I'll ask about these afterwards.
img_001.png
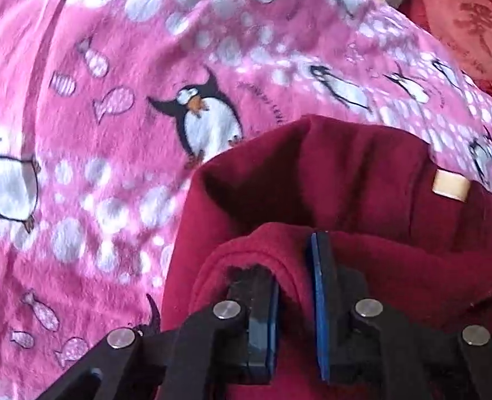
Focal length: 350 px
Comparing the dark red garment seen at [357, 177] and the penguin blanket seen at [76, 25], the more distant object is the dark red garment.
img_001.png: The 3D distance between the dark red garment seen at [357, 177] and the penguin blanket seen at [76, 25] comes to 17.6 cm.
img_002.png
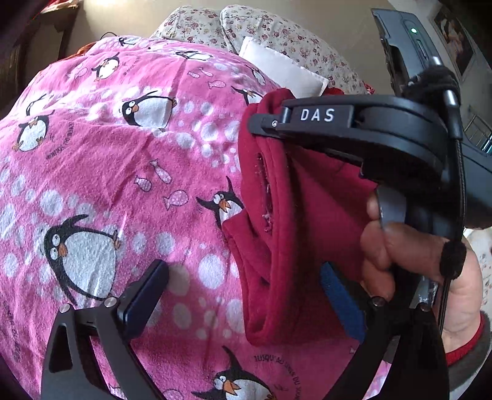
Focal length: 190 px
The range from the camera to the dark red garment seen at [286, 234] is 10.2 cm.
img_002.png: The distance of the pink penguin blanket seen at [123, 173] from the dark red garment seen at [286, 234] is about 11.5 cm.
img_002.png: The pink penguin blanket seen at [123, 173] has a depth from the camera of 11.1 cm.
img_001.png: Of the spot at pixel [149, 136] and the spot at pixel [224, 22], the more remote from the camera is the spot at pixel [224, 22].
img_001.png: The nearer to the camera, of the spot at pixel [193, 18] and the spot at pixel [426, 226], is the spot at pixel [193, 18].
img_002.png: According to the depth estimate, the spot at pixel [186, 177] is 14.6 cm from the camera.
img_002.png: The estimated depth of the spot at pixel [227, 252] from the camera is 13.6 cm.
